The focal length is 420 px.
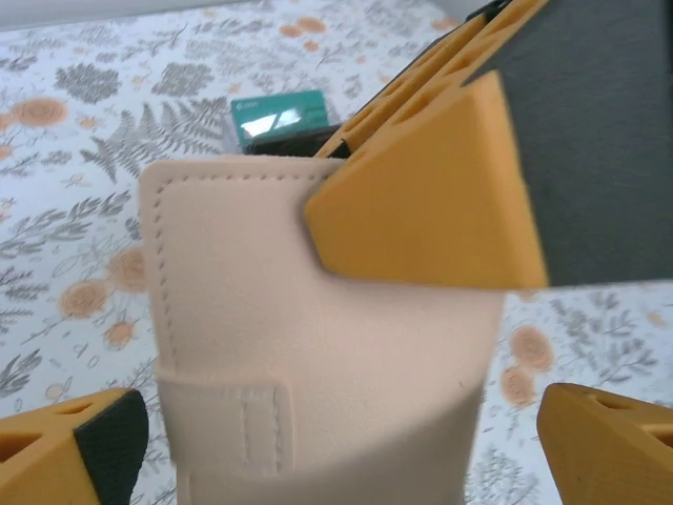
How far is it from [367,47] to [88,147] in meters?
0.387

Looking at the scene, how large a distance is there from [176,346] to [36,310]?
10.42 inches

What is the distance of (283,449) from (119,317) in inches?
9.81

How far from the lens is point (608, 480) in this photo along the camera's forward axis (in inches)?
2.78

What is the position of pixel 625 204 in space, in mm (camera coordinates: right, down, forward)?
(47, -8, 66)

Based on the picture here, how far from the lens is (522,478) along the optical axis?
0.288 metres

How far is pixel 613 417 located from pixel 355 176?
0.202 ft

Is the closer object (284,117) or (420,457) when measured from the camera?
(420,457)

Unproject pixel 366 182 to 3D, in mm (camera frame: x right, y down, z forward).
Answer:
(6, -12, 70)

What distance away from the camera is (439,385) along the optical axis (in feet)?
0.293

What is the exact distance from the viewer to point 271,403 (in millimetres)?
79

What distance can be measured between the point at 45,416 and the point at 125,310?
234 mm

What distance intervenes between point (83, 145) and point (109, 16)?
0.718 feet

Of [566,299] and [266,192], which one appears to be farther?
[566,299]

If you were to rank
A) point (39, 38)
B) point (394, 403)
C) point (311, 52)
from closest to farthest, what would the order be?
point (394, 403), point (39, 38), point (311, 52)

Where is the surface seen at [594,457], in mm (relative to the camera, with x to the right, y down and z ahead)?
(47, 37, 74)

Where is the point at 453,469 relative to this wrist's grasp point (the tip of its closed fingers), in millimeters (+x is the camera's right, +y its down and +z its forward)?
(27, 16, 3)

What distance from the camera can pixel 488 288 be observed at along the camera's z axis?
0.066m

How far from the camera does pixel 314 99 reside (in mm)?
366

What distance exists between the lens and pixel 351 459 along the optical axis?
0.085 meters

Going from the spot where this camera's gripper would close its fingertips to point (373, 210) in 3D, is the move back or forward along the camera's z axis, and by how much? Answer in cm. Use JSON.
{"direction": "back", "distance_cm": 2.3}

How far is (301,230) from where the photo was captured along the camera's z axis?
0.079 m

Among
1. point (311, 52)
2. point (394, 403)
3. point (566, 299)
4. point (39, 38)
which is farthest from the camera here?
point (311, 52)

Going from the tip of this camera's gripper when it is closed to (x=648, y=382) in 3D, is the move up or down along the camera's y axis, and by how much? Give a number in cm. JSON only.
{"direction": "down", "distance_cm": 7.9}

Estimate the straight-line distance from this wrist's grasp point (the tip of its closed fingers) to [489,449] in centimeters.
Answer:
25.3

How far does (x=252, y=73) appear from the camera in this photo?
1.575 feet
